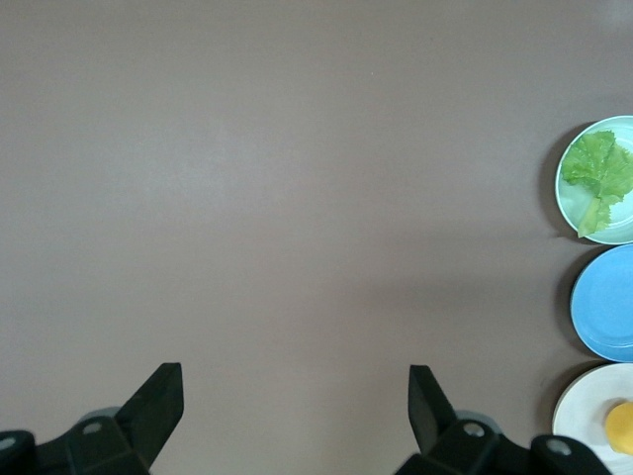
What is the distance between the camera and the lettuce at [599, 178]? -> 23.4 inches
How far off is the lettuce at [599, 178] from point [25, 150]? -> 36.8 inches
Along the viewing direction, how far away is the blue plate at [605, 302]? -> 24.8 inches
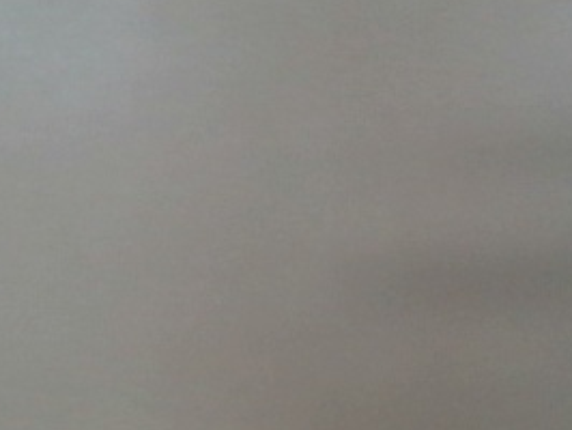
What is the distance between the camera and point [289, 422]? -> 24.2 inches
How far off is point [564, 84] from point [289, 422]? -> 12.3 inches
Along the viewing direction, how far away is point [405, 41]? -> 22.3 inches
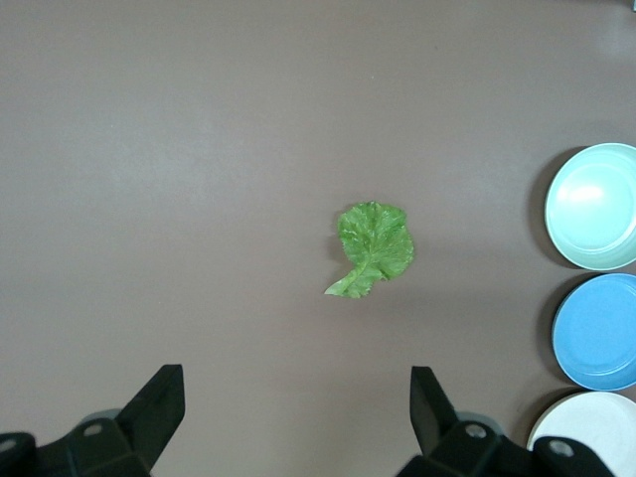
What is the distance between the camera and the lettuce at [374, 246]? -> 23.3 inches
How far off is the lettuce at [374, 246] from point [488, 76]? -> 12.4 inches
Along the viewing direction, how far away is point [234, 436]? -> 24.7 inches
